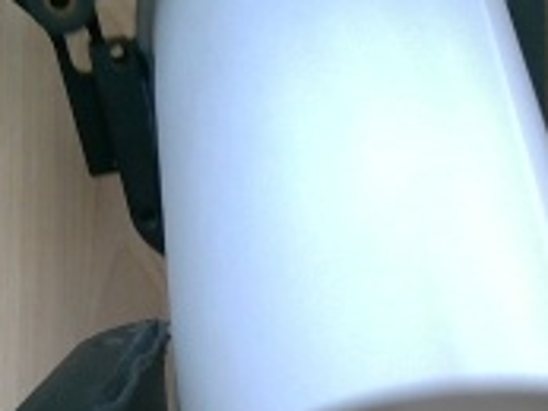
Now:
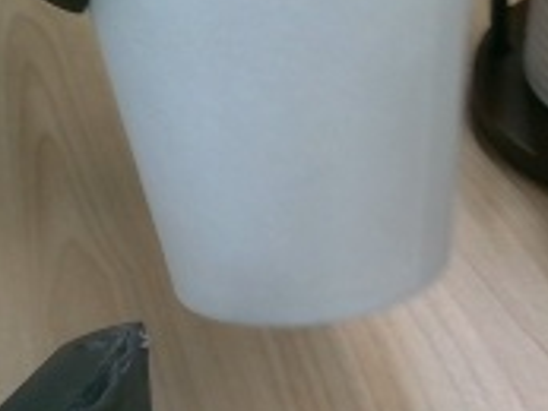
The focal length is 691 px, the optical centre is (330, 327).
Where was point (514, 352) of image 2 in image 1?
out of view
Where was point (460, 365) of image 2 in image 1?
out of view
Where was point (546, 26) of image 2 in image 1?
out of view
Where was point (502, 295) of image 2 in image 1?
out of view
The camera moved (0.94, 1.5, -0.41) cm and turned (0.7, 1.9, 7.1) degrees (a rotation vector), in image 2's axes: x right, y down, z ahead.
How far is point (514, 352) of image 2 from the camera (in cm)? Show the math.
Match in image 1: out of view, so can't triangulate
Depth ≈ 20.0 cm
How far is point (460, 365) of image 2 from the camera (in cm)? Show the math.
Match in image 1: out of view, so can't triangulate
Depth ≈ 20.0 cm
